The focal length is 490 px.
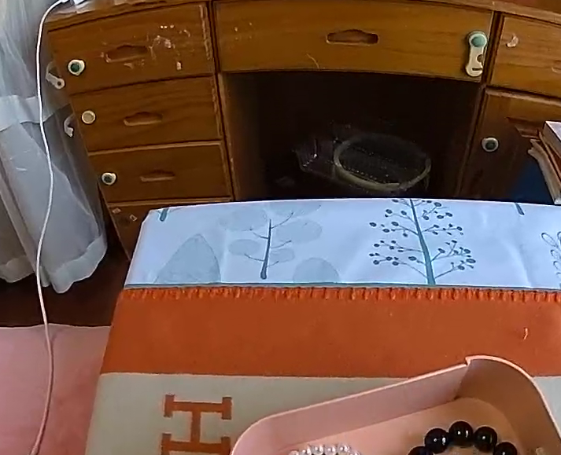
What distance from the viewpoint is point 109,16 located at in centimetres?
82.2

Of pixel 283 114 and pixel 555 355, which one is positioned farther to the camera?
pixel 283 114

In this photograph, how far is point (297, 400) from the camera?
0.291m

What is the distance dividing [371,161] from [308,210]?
810mm

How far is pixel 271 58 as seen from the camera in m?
0.878

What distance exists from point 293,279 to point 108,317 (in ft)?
3.051

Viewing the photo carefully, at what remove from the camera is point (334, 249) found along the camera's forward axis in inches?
15.28

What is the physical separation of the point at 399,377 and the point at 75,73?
2.950 ft

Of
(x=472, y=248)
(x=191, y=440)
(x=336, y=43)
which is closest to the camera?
(x=191, y=440)

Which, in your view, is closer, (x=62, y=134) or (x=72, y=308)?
(x=62, y=134)

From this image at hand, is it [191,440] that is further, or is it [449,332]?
[449,332]

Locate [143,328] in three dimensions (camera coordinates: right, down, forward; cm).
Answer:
(-10.2, 7.1, 34.3)

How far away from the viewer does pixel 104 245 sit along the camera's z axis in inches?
50.25

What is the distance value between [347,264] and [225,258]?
0.321 ft

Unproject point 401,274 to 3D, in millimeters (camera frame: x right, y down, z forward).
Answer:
(93, 35, 363)

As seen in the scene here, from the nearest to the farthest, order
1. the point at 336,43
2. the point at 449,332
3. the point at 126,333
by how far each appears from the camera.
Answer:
the point at 449,332 < the point at 126,333 < the point at 336,43

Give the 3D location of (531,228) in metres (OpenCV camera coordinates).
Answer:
(0.222, -0.008, 0.394)

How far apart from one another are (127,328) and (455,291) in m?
0.246

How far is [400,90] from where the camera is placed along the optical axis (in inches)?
46.56

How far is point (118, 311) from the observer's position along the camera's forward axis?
0.358 m

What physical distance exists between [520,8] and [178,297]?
2.473 feet

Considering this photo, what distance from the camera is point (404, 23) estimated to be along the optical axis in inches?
31.14

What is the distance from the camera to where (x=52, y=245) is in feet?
3.707
